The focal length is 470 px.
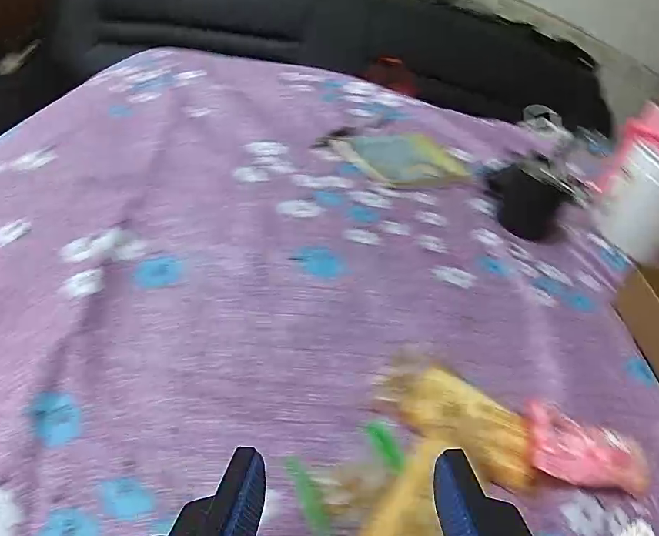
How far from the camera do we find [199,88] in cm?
45.4

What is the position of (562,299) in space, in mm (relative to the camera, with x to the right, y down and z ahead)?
(163, 19, 304)

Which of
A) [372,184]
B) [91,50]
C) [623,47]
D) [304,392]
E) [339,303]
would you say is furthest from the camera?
[623,47]

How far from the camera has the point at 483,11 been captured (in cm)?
135.8

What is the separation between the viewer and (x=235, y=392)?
18.8cm

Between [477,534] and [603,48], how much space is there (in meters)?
1.886

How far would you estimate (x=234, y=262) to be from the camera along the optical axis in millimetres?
249

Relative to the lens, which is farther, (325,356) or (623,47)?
(623,47)

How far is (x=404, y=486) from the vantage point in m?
0.170

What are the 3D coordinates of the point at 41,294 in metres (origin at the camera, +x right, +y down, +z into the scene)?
(-0.138, 0.008, 0.197)

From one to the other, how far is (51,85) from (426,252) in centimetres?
132.9

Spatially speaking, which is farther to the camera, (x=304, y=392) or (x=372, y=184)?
(x=372, y=184)

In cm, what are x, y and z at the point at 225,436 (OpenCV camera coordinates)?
(-4.0, 6.4, 17.0)

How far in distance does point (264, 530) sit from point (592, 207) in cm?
46.4

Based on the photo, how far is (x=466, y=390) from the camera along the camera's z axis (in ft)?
0.677

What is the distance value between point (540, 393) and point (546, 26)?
164.3 cm

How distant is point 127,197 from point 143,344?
0.390 feet

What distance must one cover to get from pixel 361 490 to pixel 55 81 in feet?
4.802

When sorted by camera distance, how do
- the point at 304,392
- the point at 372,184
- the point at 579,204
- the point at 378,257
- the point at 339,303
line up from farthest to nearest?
the point at 579,204
the point at 372,184
the point at 378,257
the point at 339,303
the point at 304,392

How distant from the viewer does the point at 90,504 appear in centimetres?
13.3

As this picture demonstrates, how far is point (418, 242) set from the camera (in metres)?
0.316

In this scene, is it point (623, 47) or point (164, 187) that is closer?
point (164, 187)

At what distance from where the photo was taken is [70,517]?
0.127m
